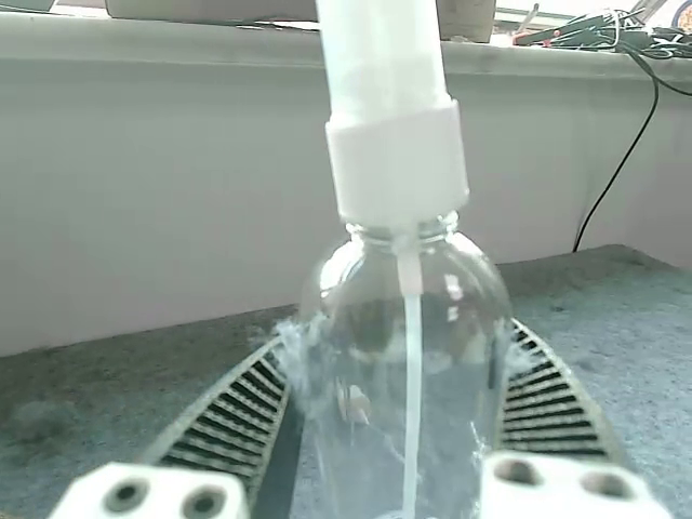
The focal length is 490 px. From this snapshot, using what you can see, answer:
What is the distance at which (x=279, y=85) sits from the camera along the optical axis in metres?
0.45

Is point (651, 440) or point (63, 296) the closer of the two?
point (651, 440)

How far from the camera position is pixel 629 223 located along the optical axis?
72.5cm

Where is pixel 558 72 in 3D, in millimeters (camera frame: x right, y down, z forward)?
(239, -209, 550)

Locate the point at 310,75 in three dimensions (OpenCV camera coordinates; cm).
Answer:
(-3.3, -17.1, 45.4)

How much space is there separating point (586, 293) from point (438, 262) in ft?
1.76

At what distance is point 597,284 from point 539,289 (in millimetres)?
79

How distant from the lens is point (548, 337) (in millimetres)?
467

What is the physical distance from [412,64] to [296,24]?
355mm

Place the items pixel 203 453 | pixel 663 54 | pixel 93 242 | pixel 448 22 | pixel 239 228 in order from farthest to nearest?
pixel 663 54 > pixel 448 22 > pixel 239 228 > pixel 93 242 > pixel 203 453

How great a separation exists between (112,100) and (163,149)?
0.175ft

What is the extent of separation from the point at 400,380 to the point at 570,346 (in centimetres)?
40.6

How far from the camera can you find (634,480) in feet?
0.24

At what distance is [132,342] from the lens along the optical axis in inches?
17.67

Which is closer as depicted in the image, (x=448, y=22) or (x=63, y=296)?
(x=63, y=296)

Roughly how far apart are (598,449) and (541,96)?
1.892 feet

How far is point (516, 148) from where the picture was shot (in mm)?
590

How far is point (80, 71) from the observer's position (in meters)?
0.38

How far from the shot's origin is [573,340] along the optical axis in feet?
1.52

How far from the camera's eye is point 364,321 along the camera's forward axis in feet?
0.33

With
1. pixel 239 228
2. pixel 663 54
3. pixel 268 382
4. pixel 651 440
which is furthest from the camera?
pixel 663 54

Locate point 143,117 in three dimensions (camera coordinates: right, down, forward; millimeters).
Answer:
(-169, -118, 409)

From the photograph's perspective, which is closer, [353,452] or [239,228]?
[353,452]
